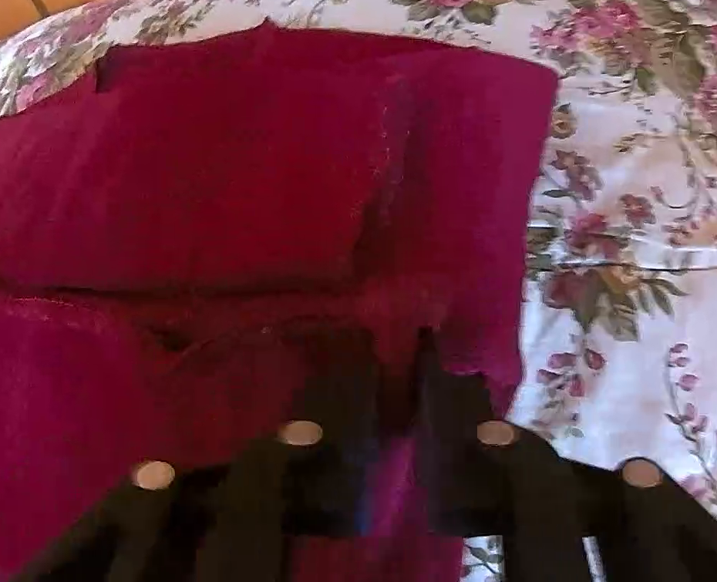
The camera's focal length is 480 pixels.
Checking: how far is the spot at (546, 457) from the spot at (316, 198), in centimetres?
Roughly 12.8 centimetres
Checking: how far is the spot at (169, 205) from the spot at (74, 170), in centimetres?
Roughly 7.4 centimetres
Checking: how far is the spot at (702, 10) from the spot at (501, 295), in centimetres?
Roughly 30.0 centimetres
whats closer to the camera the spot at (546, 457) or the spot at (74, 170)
The spot at (546, 457)
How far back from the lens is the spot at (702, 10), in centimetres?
Roughly 23.7 centimetres
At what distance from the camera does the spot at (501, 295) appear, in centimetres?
Roughly 15.6 centimetres
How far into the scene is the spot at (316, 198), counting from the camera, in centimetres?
Roughly 17.5 centimetres
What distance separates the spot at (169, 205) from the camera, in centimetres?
Roughly 18.7 centimetres
